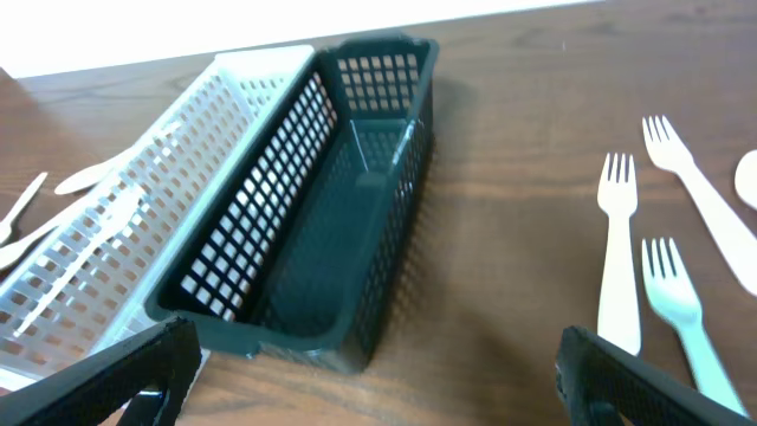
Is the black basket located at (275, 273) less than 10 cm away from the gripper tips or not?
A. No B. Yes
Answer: A
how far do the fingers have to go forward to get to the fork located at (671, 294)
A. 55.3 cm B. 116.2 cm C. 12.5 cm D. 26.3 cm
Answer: C
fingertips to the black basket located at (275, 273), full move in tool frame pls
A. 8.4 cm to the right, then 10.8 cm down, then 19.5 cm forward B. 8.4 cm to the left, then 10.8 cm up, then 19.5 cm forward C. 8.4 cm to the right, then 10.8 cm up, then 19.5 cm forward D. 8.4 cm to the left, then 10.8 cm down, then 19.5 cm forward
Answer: D
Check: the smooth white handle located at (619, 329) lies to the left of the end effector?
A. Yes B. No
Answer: B
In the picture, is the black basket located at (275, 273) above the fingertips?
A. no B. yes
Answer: B
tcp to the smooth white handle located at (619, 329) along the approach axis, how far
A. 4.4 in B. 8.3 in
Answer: A
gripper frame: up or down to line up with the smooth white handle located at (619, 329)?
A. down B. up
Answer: A
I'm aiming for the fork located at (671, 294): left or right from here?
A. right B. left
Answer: A
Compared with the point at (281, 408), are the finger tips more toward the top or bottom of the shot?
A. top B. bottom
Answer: A
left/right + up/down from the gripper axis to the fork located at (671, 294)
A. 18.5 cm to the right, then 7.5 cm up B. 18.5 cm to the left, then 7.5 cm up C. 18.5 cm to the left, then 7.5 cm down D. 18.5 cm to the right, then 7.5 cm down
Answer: D
